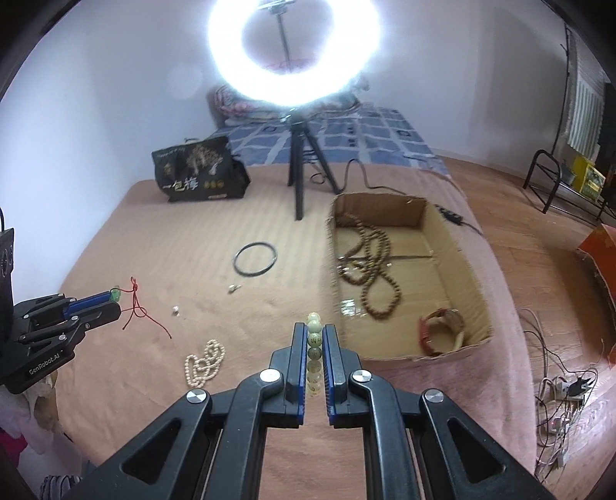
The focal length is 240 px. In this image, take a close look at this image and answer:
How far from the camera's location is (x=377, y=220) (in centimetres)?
38.9

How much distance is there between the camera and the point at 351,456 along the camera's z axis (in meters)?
0.180

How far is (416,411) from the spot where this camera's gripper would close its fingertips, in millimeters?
78

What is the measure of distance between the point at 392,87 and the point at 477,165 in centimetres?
86.6

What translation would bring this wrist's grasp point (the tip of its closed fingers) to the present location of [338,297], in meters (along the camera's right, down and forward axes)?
(0.035, 0.002, 0.172)

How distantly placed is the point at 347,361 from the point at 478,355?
263mm

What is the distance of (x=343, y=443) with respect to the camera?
0.628ft

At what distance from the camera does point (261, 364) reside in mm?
256

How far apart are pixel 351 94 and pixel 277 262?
982 millimetres

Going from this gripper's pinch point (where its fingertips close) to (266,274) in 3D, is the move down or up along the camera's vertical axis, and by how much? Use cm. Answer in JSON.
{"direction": "up", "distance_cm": 2.5}

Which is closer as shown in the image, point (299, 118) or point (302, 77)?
point (302, 77)

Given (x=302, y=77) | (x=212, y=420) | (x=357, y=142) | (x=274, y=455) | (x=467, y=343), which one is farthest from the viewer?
(x=357, y=142)

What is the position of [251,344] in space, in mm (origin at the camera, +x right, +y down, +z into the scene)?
(-72, 94, 274)

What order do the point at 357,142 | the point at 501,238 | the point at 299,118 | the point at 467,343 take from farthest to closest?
the point at 501,238 → the point at 357,142 → the point at 299,118 → the point at 467,343

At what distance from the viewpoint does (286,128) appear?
2.952ft

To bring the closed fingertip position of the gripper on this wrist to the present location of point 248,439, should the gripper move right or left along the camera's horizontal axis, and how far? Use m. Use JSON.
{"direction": "left", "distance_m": 0.016}

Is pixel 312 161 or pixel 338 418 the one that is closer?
pixel 338 418

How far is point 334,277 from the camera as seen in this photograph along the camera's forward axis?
0.328 metres

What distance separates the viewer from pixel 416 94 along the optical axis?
1146 mm

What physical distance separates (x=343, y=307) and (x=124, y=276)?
0.414 m

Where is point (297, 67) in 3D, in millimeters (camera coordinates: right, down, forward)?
(-19, -312, 270)

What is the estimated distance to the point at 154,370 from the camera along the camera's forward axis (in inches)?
9.68

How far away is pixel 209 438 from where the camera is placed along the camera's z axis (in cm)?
5.4

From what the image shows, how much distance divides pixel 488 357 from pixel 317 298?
25.2cm

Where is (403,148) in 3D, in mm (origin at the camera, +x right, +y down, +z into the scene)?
(329, -419, 710)

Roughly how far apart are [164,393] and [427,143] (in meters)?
1.892
